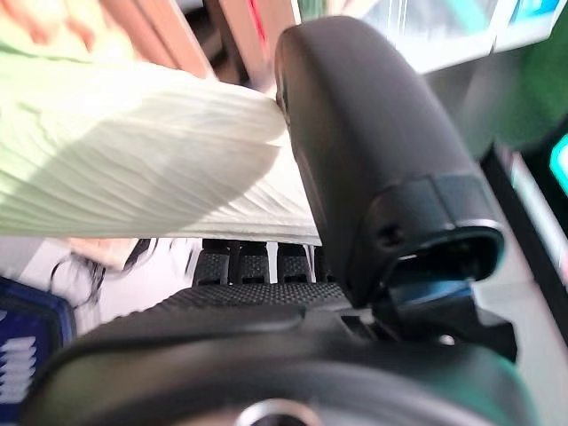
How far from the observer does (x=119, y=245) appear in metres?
0.401

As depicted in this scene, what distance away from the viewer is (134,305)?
1.005 metres

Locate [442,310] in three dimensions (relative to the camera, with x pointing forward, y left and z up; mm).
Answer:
(55, -33, -21)

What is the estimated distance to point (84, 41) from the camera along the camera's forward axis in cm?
36.9

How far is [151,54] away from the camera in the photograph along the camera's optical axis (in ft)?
1.543

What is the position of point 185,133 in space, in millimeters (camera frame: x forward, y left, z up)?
(110, 39, 30)

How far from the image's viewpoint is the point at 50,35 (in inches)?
12.96

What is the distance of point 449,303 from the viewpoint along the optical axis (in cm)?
5.6

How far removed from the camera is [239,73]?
1.696 ft

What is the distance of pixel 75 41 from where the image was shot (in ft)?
1.172
